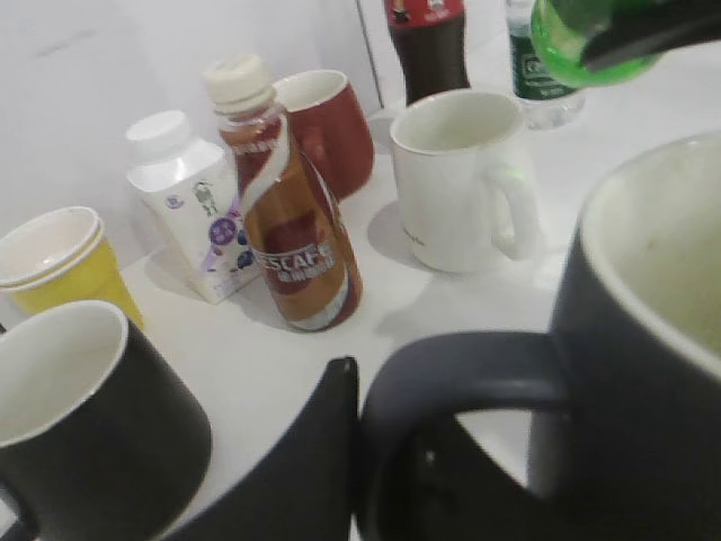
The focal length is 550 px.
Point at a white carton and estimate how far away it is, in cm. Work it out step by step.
Pixel: (186, 203)
Endpoints: (146, 118), (245, 284)
Apparent span = √((245 − 146)² + (284 − 118)²) = 193 px
Actual span ≈ 12.9 cm
Depth = focal length × actual span / apparent span = 550 × 12.9 / 193 = 36.8 cm
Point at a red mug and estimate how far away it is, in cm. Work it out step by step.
Pixel: (328, 124)
Endpoints: (303, 72), (361, 186)
Apparent span = √((361 − 303)² + (186 − 72)²) = 128 px
Actual span ≈ 10.9 cm
Depth = focal length × actual span / apparent span = 550 × 10.9 / 128 = 46.8 cm
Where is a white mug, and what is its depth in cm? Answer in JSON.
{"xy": [462, 180], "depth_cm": 31.6}
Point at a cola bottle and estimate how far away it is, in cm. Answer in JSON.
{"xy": [428, 45], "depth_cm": 42.7}
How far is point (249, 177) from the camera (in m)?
0.29
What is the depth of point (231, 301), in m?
0.39
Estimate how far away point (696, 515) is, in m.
0.07
